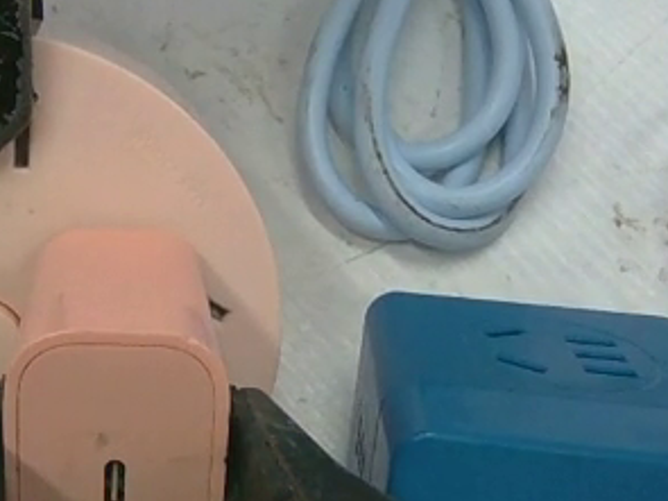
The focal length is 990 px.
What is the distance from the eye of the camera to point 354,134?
24.4 centimetres

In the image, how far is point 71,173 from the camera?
0.149m

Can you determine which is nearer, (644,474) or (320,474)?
(320,474)

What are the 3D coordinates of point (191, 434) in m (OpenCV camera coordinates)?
(-0.017, 0.022, 0.118)

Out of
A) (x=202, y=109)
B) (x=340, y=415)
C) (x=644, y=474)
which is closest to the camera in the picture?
(x=644, y=474)

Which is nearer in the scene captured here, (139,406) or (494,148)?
(139,406)

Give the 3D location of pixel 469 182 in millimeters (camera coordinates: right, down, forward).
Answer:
(30, -16, 244)

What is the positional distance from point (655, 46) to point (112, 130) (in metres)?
0.167

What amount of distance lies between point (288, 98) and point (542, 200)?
6.6 centimetres

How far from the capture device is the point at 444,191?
9.10 inches

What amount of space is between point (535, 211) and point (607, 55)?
0.160ft

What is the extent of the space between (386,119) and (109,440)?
0.449ft

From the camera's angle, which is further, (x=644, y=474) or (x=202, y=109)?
(x=202, y=109)

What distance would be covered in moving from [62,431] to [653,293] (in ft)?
0.542

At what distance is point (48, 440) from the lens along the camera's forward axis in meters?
0.114

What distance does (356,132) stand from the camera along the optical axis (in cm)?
23.0

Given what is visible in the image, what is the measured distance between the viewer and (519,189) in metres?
0.233

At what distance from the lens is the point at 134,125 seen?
15.1 centimetres

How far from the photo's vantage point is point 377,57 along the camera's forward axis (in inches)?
9.22

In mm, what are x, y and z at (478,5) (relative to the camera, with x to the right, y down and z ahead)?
(34, -61, 259)

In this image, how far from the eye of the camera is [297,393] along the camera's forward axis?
22.5cm

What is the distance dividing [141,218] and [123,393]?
45 millimetres

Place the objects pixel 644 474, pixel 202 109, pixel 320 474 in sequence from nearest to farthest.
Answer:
pixel 320 474 < pixel 644 474 < pixel 202 109
